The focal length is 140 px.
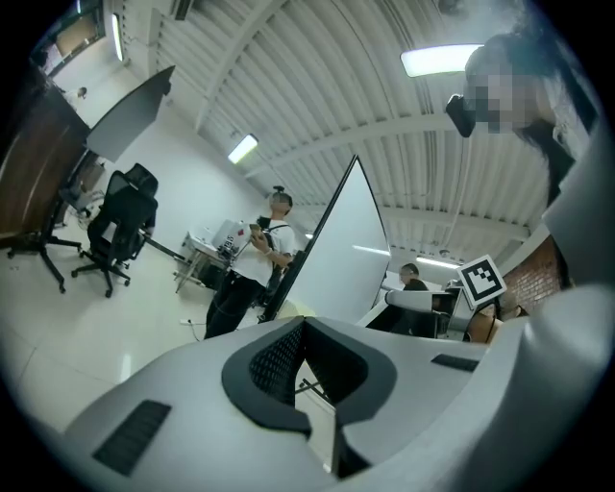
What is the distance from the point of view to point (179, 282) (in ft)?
6.255

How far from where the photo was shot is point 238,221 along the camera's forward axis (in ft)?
12.349

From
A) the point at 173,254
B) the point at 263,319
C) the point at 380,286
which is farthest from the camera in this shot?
the point at 173,254

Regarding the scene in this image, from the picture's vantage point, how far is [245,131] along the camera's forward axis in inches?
89.31

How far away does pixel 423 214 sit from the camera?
6.977 ft

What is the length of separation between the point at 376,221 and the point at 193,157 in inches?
153.25

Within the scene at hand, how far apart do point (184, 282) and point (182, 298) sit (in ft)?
0.882

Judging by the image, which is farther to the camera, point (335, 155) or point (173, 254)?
point (173, 254)

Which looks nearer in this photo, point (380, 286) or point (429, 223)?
point (380, 286)

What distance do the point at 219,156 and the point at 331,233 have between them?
3.930 meters

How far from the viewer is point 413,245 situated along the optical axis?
3.135 m

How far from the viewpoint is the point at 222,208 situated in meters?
3.348

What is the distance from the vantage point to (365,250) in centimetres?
90.5

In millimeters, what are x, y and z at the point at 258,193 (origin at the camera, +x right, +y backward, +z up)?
(-1431, -4094, 1547)

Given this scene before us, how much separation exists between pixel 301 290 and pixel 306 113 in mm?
2278

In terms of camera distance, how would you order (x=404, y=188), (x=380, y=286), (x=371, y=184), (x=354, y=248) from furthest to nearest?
(x=371, y=184) → (x=404, y=188) → (x=380, y=286) → (x=354, y=248)

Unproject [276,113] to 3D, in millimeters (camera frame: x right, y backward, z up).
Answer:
(-466, -1747, 2017)

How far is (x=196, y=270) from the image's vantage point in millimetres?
2570

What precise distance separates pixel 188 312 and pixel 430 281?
19.593ft

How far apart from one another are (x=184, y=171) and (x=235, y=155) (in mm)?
1343

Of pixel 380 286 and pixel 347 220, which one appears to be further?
pixel 380 286

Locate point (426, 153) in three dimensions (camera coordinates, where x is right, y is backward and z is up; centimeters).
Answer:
(149.2, -132.2, 115.1)

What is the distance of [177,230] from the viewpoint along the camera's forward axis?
2618 mm
